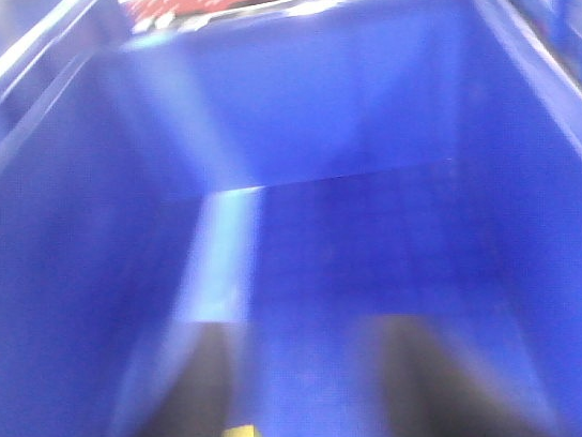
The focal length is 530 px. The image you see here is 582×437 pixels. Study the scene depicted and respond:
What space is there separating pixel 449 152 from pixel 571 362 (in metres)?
0.256

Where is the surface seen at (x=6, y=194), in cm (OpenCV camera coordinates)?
(-18.0, -1.5, 34.0)

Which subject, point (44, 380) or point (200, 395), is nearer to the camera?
point (200, 395)

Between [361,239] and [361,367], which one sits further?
[361,239]

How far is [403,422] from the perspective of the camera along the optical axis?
0.300ft

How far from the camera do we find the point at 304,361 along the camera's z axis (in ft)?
1.235

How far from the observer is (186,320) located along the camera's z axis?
1.403 ft

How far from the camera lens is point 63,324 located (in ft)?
1.226

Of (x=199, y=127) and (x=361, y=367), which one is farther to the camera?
(x=199, y=127)

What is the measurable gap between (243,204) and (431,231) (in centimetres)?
18.6

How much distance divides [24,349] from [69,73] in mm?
226

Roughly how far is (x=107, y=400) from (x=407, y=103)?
1.130ft

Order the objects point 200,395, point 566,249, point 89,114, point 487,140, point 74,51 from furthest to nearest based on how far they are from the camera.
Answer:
point 74,51, point 89,114, point 487,140, point 566,249, point 200,395

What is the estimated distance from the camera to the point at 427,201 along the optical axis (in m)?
0.475

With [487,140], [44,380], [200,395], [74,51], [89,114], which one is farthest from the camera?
[74,51]

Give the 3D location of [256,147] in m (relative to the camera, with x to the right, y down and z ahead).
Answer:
(-0.034, -0.069, 0.513)

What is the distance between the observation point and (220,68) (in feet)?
1.529

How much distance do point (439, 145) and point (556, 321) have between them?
0.232 metres

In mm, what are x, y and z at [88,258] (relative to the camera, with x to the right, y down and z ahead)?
(-156, 31, 411)

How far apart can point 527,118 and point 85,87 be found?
1.125ft

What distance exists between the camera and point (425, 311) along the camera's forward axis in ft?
1.274

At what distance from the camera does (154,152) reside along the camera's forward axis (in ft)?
1.699

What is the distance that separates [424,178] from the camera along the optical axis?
0.498 m
